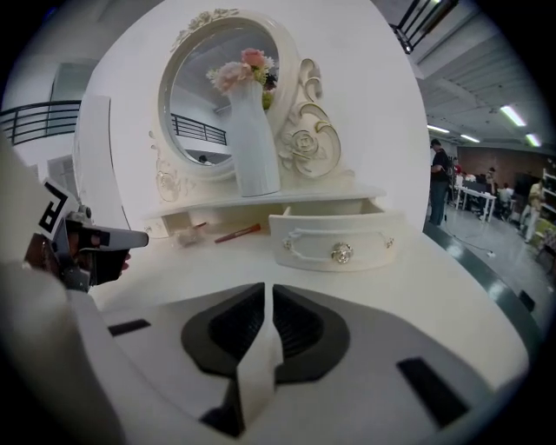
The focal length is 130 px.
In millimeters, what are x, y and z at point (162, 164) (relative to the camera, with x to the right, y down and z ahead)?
(-422, -220, 386)

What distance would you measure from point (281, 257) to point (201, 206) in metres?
0.22

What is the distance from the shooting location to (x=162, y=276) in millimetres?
186

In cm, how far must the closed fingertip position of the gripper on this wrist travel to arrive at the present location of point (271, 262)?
9.5

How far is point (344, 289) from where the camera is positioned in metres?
0.13

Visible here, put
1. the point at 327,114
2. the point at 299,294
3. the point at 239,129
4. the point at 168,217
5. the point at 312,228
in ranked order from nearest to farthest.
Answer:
the point at 299,294 < the point at 312,228 < the point at 239,129 < the point at 327,114 < the point at 168,217

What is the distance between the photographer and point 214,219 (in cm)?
41.6

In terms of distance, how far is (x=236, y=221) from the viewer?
0.40 m

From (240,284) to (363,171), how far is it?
1.160ft

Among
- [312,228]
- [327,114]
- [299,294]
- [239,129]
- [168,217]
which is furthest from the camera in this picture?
[168,217]

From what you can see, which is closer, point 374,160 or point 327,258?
point 327,258

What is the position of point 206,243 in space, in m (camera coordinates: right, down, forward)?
(-0.162, 0.051, 0.291)

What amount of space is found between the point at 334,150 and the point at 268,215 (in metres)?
0.23

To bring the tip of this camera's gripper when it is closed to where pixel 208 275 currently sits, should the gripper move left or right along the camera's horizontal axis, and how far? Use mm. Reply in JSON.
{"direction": "left", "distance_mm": 97}

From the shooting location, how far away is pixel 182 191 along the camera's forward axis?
0.42 m

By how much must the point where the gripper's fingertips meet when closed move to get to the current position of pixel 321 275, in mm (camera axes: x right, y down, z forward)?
(70, 17, 55)

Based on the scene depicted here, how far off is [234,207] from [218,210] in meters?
0.07

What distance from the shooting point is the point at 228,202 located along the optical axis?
0.852 feet

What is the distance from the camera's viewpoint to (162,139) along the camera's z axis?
33.8cm

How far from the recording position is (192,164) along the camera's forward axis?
0.36 m

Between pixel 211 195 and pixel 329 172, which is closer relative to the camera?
pixel 329 172

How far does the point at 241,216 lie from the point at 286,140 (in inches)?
9.60

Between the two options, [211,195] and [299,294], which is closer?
[299,294]

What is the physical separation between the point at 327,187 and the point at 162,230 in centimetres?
51.5

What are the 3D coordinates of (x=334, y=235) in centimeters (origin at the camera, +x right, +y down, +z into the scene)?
(6.7, 1.4, 13.9)

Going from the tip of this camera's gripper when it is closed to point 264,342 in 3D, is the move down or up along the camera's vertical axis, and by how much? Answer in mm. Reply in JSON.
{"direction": "down", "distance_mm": 54}

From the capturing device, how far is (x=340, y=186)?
0.966 ft
